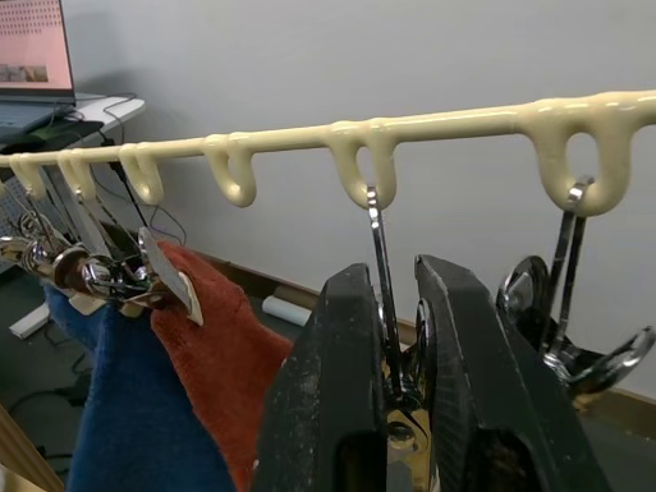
<question>Next, the distance between the surface at column 287, row 369 and the surface at column 476, row 293.
a: 0.03 meters
b: 0.06 meters</question>
<answer>a</answer>
<question>Is the surface at column 68, row 107 or is the surface at column 476, row 293 the farther one from the camera?
a: the surface at column 476, row 293
b: the surface at column 68, row 107</question>
<answer>b</answer>
<question>Along the viewing direction, how far away is the surface at column 544, row 107?
a: 0.26 meters
b: 0.15 meters
c: 0.09 meters</question>
<answer>c</answer>
<question>Tell me the distance between the camera and the surface at column 287, row 369.
a: 0.14 meters
b: 0.07 meters
c: 0.02 meters
d: 0.04 meters</question>
<answer>b</answer>
<question>Give me the range from the camera to the surface at column 367, row 364.
a: 0.07 meters
b: 0.11 meters</question>
<answer>a</answer>
<question>Tell me the distance between the camera and the surface at column 437, row 263.
a: 0.43 meters
b: 0.20 meters
c: 0.90 meters
d: 0.10 meters</question>
<answer>d</answer>
